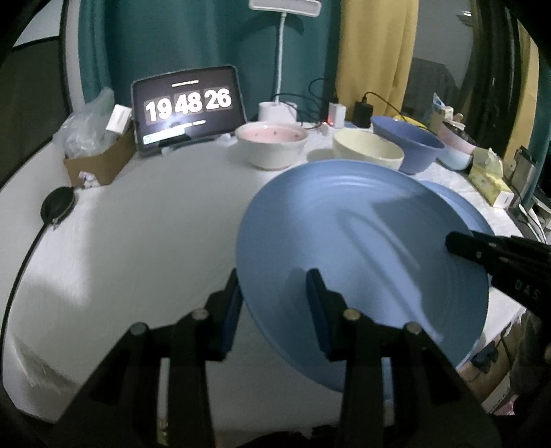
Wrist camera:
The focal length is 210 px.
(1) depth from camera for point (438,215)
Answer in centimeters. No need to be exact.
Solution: 16 cm
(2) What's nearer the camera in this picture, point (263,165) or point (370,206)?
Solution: point (370,206)
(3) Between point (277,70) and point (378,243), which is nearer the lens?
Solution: point (378,243)
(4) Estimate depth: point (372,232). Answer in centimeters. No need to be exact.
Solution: 17 cm
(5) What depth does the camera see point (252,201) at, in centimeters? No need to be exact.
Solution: 14 cm
